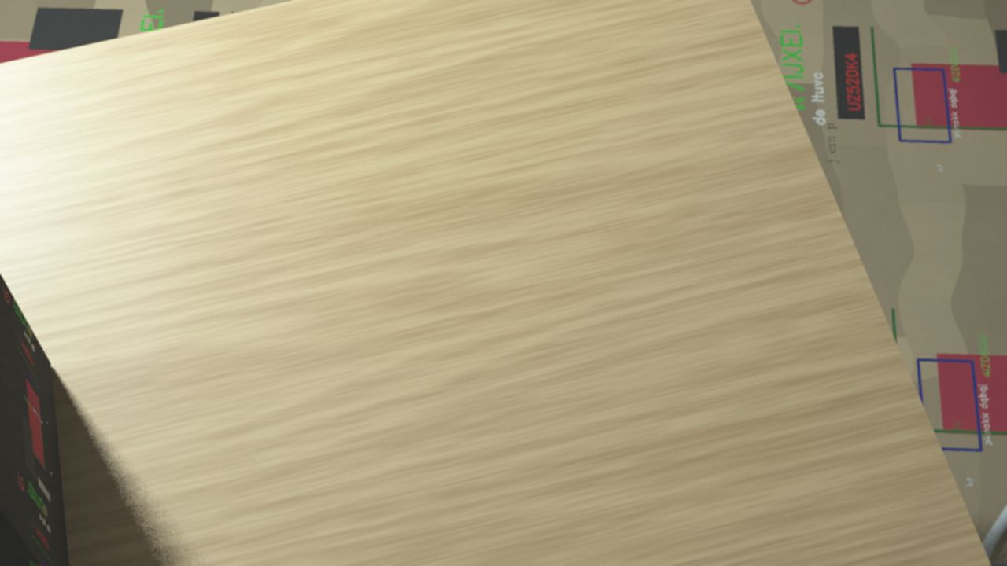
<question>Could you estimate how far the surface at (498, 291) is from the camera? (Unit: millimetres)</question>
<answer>509</answer>
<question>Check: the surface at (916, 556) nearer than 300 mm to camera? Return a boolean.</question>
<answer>false</answer>
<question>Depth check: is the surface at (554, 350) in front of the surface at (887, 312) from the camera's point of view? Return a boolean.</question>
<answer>true</answer>
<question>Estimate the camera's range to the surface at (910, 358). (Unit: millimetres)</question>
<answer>1025</answer>
